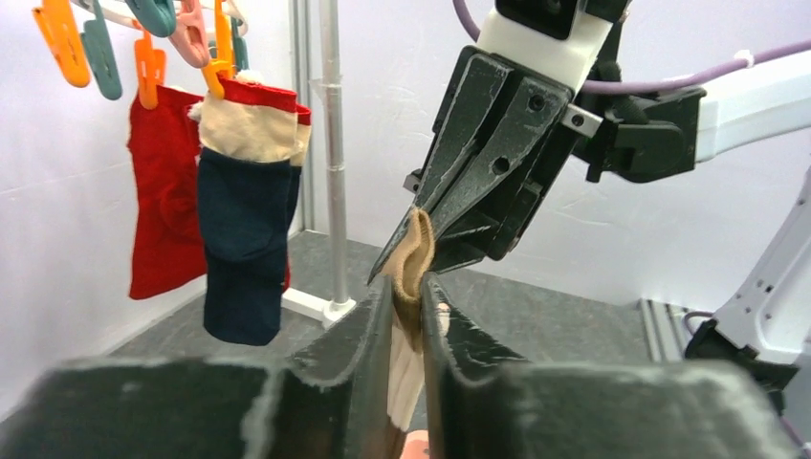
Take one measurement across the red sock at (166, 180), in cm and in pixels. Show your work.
Real size ≈ 21.3 cm
Opposite edges: (166, 88), (167, 291)
Size in the image = sqrt((167 - 166)^2 + (291 - 88)^2) = 203 px
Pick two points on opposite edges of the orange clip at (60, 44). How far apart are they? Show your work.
Real size ≈ 2.1 cm
Opposite edges: (50, 48), (79, 38)
Size in the image = sqrt((79 - 50)^2 + (48 - 38)^2) = 31 px
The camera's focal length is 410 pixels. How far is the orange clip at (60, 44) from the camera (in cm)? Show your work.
Distance = focal length * real size / size in the image = 410 * 2.1 / 31 = 27.8 cm
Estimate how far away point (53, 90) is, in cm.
46.5
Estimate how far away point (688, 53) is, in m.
0.618
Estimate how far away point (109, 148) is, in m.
0.534
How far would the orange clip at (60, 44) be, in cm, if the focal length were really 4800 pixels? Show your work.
Distance = focal length * real size / size in the image = 4800 * 2.1 / 31 = 325.2 cm
